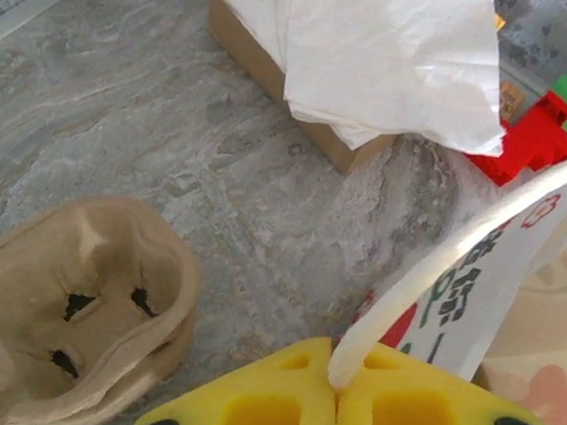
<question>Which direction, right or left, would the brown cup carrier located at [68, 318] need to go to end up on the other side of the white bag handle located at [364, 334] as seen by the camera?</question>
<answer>right</answer>
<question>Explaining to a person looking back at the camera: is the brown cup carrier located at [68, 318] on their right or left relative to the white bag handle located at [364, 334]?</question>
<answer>right</answer>
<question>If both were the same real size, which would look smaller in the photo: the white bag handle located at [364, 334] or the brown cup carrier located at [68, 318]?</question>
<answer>the brown cup carrier</answer>
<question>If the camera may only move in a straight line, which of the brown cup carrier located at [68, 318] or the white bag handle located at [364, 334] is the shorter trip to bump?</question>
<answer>the white bag handle</answer>
